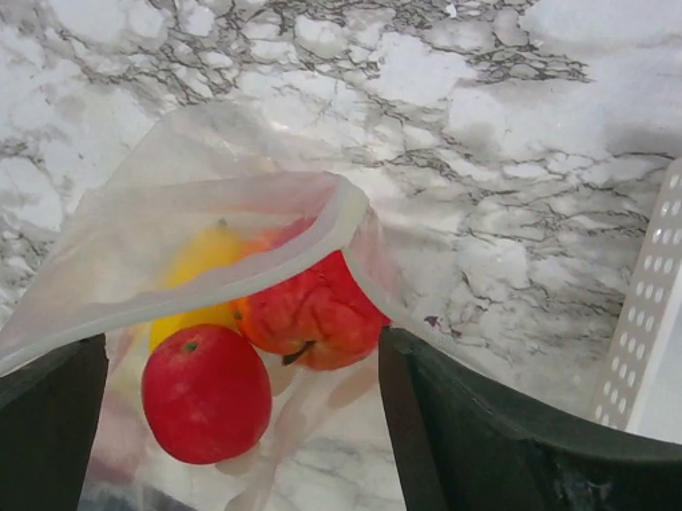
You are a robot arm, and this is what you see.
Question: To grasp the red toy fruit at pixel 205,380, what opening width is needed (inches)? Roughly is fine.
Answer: ~3 in

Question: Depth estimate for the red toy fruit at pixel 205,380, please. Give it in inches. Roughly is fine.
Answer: ~11 in

